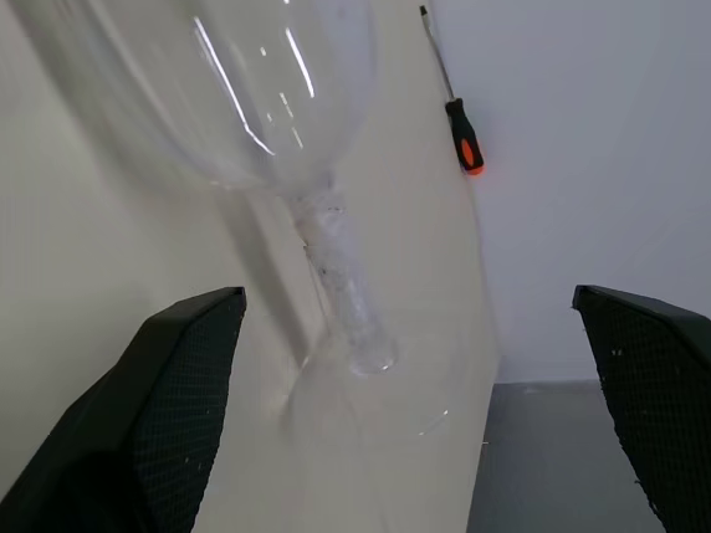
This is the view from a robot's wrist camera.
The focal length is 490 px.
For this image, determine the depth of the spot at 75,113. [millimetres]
Around 104 millimetres.

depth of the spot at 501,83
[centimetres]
The camera is 52.9 centimetres from the spot at 501,83.

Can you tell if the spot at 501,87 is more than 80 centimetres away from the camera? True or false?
false

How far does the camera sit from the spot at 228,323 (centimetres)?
9.2 centimetres from the camera.

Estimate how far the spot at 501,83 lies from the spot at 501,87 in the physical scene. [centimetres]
~0.4 centimetres

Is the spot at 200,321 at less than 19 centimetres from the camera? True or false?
true

